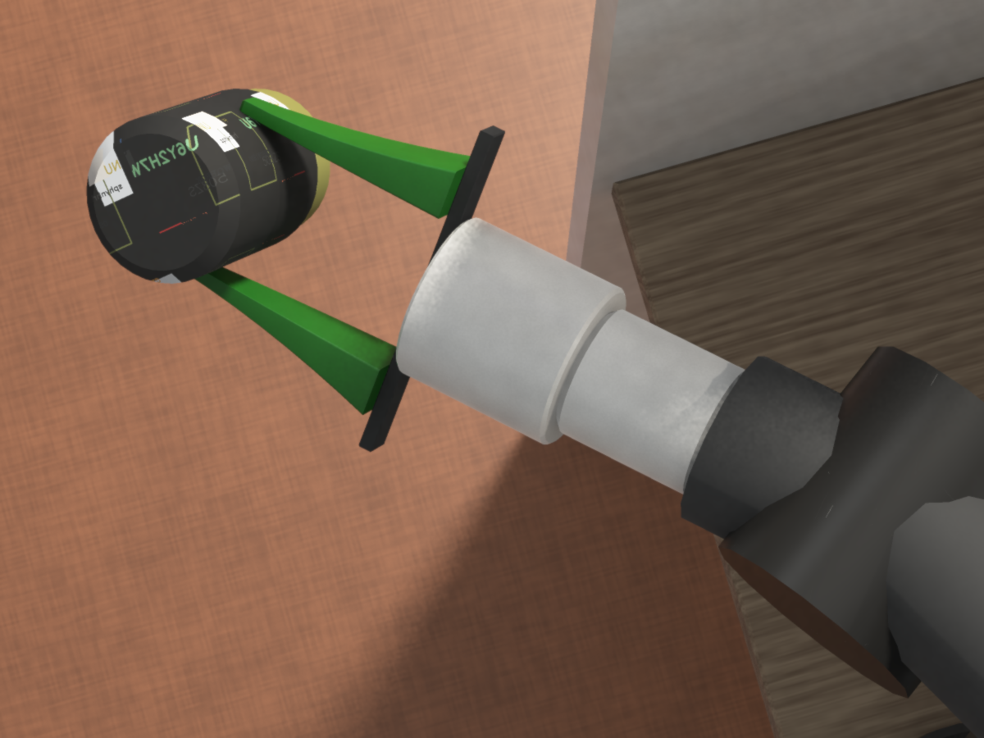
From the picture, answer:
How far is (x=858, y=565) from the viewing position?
1.263 meters

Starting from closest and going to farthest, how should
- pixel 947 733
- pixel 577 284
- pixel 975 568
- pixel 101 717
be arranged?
pixel 975 568, pixel 577 284, pixel 947 733, pixel 101 717

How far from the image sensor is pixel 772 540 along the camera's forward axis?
1276 mm

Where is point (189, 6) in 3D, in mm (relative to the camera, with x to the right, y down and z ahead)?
(-205, -246, 2434)

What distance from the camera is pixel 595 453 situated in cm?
239.0

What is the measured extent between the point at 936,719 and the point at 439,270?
0.375m

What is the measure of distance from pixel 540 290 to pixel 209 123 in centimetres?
14.0

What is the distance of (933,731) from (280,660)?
0.900 meters

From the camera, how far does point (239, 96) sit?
54.40 inches

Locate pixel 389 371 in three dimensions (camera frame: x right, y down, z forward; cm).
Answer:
(-3.9, 0.1, 136.1)

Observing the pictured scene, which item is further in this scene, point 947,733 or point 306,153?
point 947,733

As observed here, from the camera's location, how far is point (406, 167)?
1333mm

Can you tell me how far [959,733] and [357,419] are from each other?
0.919 metres

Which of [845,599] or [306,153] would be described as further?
[306,153]

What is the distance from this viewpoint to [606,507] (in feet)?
7.825

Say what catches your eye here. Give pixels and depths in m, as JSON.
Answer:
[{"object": "jar", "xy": [201, 187], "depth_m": 1.326}]

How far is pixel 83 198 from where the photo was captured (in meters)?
2.415

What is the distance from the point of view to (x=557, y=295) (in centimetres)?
131.7
